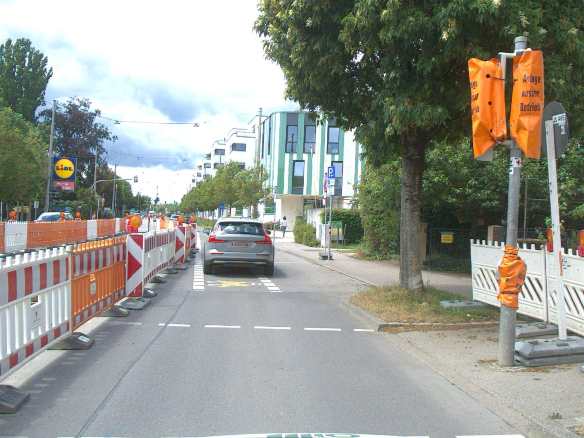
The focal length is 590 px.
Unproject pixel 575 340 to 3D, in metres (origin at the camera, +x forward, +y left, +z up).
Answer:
(6.43, -3.07, -1.25)

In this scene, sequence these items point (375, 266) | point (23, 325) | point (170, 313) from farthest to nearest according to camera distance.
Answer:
point (375, 266) → point (170, 313) → point (23, 325)

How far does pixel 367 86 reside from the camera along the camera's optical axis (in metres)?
9.78

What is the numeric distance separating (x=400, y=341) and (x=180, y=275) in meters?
8.47

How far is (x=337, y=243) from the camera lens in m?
30.2

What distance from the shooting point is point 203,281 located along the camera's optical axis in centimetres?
1381

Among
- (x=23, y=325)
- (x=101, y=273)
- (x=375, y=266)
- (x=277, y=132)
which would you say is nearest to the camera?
(x=23, y=325)

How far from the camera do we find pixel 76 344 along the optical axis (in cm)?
656

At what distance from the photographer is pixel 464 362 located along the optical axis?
6485 mm

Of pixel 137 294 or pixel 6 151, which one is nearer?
pixel 137 294

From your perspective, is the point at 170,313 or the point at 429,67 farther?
the point at 170,313

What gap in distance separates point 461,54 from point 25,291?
18.4 feet

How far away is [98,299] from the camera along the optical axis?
8021 millimetres

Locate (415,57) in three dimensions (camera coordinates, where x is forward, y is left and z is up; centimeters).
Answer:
(812, -169, 211)

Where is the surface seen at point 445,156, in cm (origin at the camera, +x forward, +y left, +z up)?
(1831, -475, 184)

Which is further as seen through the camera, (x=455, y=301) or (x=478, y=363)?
(x=455, y=301)

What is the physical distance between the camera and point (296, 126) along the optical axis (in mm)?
58394

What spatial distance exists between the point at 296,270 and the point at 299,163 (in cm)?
4401

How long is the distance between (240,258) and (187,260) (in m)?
5.69

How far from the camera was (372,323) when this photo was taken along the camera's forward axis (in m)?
8.71

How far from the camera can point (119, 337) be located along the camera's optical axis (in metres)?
7.40

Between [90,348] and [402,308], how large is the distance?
16.1 ft

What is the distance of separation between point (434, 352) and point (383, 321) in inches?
61.2
